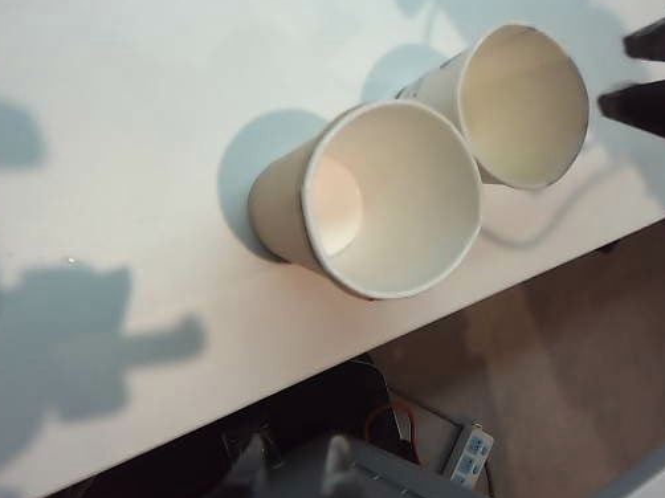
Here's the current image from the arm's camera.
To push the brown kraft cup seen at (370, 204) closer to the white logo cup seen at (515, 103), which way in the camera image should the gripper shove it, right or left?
Right
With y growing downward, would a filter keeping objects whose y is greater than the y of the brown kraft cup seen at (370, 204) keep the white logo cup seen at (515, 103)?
No
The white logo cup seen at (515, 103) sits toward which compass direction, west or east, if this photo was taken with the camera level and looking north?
East
